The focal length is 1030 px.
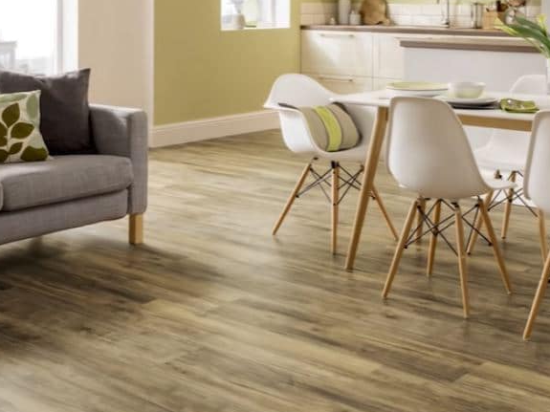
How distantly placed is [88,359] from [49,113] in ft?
5.94

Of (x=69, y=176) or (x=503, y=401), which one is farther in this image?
(x=69, y=176)

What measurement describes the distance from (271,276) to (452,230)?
1182mm

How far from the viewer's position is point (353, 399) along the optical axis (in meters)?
3.03

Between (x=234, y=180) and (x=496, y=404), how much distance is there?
3791 mm

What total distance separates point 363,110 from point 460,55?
4.27 feet

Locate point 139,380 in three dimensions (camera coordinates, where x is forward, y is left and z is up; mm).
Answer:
(3193, 418, -539)

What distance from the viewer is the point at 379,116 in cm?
436

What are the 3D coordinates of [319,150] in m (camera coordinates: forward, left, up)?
(4.77, -0.20, 0.26)

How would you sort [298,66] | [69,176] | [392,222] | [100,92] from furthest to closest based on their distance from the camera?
[298,66] > [100,92] > [392,222] > [69,176]

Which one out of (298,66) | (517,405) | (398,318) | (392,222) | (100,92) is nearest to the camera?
(517,405)

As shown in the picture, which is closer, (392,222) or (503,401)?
(503,401)

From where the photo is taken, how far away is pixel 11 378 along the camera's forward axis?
322cm

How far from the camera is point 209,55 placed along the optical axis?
26.9 ft

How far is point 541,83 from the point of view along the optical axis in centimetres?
489

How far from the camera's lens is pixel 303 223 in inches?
212

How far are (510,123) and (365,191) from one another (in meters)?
0.78

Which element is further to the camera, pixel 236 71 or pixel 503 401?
pixel 236 71

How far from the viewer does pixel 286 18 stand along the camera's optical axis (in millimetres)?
8968

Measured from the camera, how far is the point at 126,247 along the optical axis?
490cm

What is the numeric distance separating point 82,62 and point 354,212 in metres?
2.69

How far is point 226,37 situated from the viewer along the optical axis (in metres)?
8.33

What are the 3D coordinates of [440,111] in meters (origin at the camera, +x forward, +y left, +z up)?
(3.74, -0.60, 0.35)
